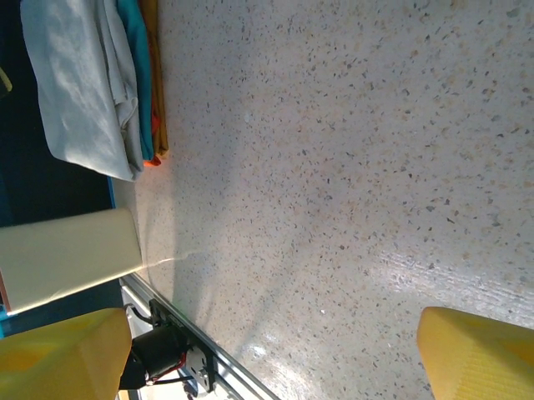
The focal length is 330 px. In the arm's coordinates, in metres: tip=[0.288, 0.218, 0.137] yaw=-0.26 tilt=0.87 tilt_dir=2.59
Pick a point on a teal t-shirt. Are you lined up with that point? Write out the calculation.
Teal t-shirt: pixel (138, 67)
Where the gripper would land if lowered vertically: (450, 229)
Offset right in the image ~ -0.321 m
Offset up in the image ~ 0.119 m
Image right, in the arm's axes = (cos(yaw), sin(yaw)) = (cos(-0.26), sin(-0.26)) = (0.966, -0.257)
Image up, in the arm's axes = (-sin(yaw), cos(yaw)) = (0.257, 0.966)
Move = offset right * image right + offset up * image up = -0.321 * (0.966, -0.257) + 0.119 * (0.257, 0.966) = (-0.280, 0.197) m
Goal = tip + move = (0.288, 0.218) + (-0.280, 0.197) = (0.008, 0.415) m
Length of the move = sqrt((-0.280)**2 + 0.197**2) = 0.342 m
Lined up (within 0.02 m)? 0.342 >= 0.02, so no
